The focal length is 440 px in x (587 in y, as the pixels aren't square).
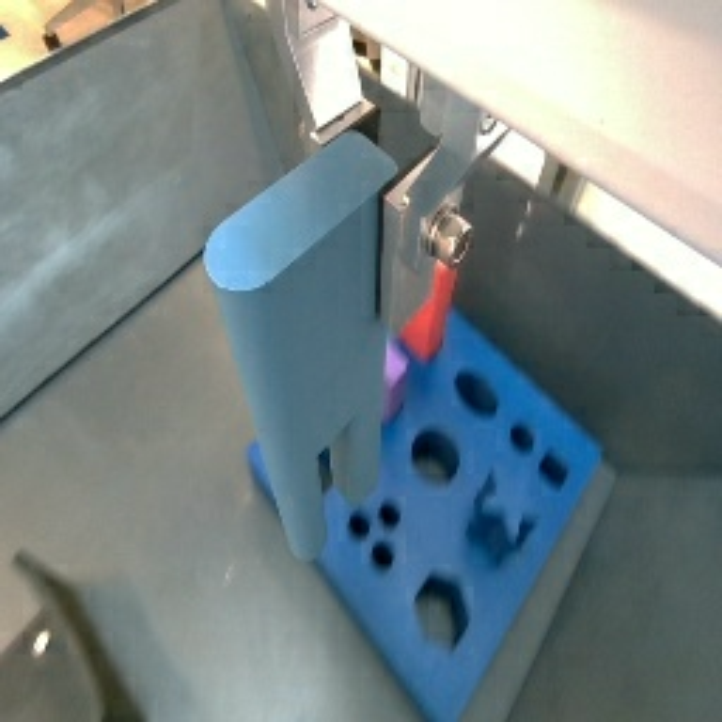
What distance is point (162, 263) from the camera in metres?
0.530

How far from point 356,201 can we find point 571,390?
1.304 ft

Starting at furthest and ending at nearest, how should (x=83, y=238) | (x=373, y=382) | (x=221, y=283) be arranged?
1. (x=83, y=238)
2. (x=373, y=382)
3. (x=221, y=283)

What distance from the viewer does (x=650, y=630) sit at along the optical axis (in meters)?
0.326

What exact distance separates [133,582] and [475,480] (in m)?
0.310

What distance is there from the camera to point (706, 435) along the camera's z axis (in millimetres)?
372

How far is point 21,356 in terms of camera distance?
45.9 centimetres

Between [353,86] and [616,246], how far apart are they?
324 millimetres

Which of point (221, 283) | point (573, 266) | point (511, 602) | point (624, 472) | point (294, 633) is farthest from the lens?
point (624, 472)

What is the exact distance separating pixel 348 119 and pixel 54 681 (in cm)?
40.6

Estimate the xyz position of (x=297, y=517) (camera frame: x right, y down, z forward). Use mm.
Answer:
(-23, 50, 188)

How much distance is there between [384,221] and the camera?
0.398 feet

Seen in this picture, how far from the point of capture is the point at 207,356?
0.493m

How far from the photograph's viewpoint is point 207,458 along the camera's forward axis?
1.447ft

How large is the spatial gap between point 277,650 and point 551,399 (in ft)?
1.069

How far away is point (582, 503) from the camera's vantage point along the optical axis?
42.7 centimetres

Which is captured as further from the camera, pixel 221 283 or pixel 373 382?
pixel 373 382

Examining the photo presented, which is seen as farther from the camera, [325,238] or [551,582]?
[551,582]

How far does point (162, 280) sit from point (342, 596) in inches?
14.07

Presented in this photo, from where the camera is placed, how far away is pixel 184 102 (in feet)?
1.785

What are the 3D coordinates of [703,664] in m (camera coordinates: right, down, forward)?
(0.236, 0.153, 0.294)

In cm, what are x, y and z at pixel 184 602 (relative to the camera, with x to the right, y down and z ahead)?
(-14.7, 15.9, 38.3)

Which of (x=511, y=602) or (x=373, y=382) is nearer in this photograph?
(x=373, y=382)
